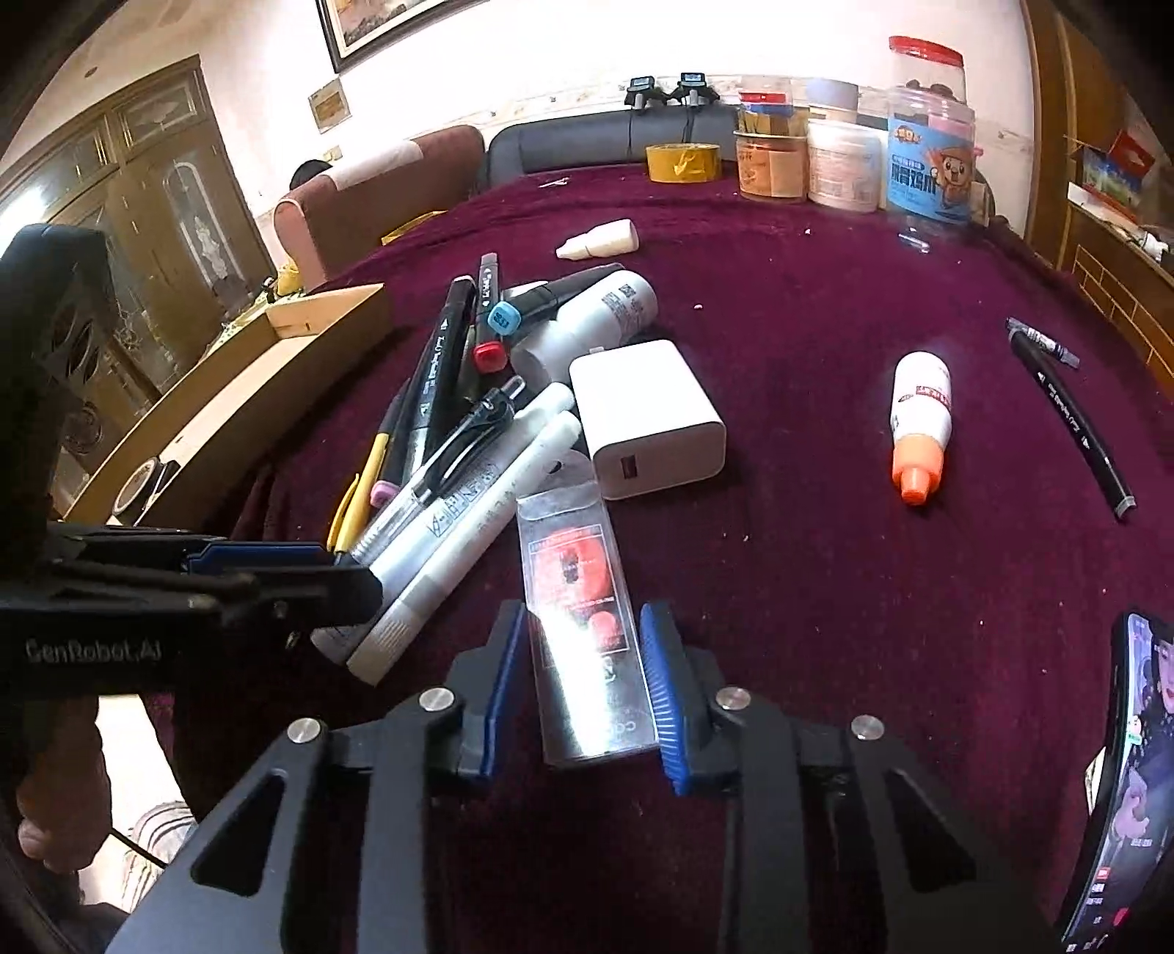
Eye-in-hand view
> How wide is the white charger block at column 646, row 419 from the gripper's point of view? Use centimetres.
4.4
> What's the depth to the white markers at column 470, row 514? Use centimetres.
15.2
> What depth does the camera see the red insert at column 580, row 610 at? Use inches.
4.8
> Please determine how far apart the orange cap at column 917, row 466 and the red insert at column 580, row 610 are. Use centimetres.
12.4
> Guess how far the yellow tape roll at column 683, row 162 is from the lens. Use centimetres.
47.1
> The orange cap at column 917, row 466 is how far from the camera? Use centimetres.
12.5
